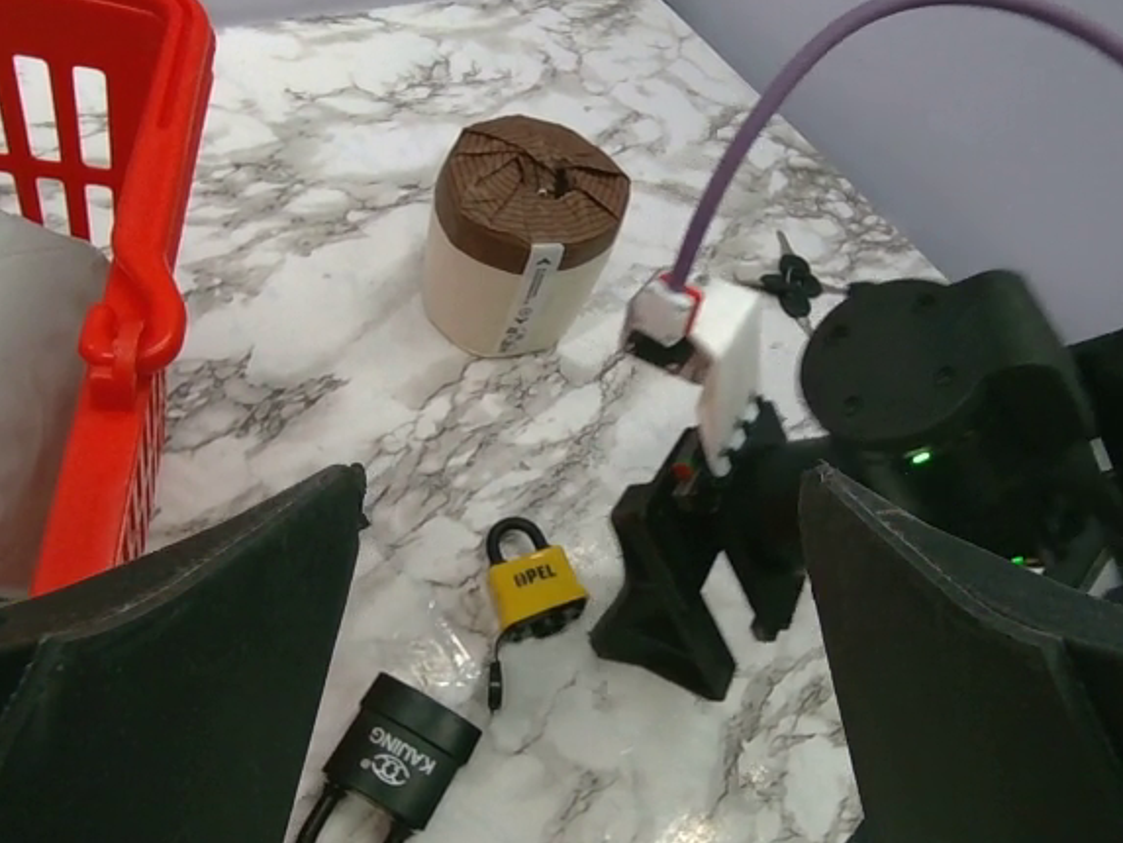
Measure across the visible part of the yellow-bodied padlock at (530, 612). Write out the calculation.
Actual size ≈ 4.5 cm
Edges: (499, 613), (581, 612)
Apparent size = √((581 - 499)² + (613 - 612)²) = 82 px
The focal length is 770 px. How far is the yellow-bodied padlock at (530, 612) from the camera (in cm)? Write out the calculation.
Distance = focal length · actual size / apparent size = 770 · 4.5 / 82 = 42.3 cm
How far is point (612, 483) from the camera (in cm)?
48.6
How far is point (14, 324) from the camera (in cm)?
23.4
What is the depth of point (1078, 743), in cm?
6.1
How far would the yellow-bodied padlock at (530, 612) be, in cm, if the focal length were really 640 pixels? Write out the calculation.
Distance = focal length · actual size / apparent size = 640 · 4.5 / 82 = 35.1 cm
